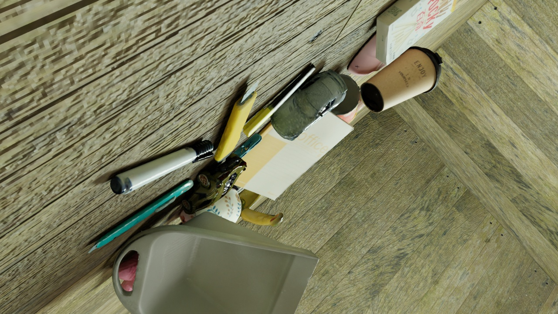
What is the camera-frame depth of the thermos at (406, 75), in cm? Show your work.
Edges: (368, 108), (438, 54)
True size across the view: about 16.3 cm
Size in the image = sqrt((438 - 368)^2 + (108 - 54)^2) = 88 px
Focal length: about 400 px
Depth = focal length * true size / size in the image = 400 * 16.3 / 88 = 74.1 cm
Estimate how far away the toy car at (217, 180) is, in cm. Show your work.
Edges: (184, 211), (239, 156)
True size across the view: about 11.8 cm
Size in the image = sqrt((239 - 184)^2 + (211 - 156)^2) = 78 px
Depth = focal length * true size / size in the image = 400 * 11.8 / 78 = 60.5 cm
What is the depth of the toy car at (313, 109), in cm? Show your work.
Edges: (275, 131), (342, 78)
True size across the view: about 12.2 cm
Size in the image = sqrt((342 - 275)^2 + (131 - 78)^2) = 85 px
Depth = focal length * true size / size in the image = 400 * 12.2 / 85 = 57.4 cm
